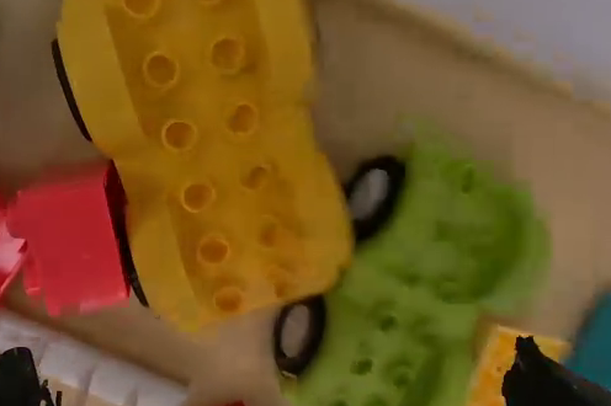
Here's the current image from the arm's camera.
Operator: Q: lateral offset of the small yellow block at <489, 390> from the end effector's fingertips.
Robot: 8.0cm to the right
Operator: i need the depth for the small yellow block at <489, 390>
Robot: 17.3cm
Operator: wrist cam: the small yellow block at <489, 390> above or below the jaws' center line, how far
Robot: 6.4cm down
